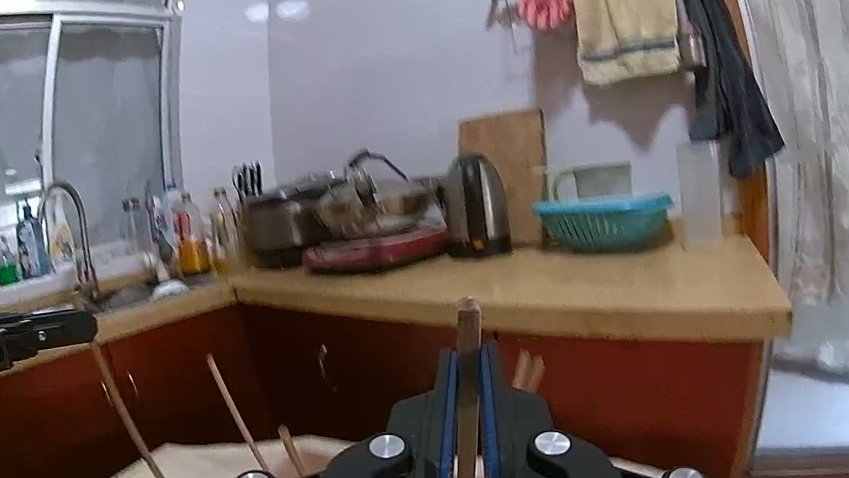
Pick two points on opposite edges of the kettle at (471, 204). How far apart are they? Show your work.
Actual size ~ 14.0 cm
Edge pixels: (444, 209), (505, 200)
Size in the image = sqrt((505 - 444)**2 + (209 - 200)**2) = 62 px
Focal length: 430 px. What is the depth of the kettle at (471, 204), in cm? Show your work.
Distance from the camera = focal length * actual size / size in the image = 430 * 14.0 / 62 = 97.1 cm
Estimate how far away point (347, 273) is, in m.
0.93
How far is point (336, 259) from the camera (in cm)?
92.1
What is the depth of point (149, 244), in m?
1.19
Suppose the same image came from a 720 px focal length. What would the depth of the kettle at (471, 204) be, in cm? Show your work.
Distance from the camera = focal length * actual size / size in the image = 720 * 14.0 / 62 = 162.6 cm
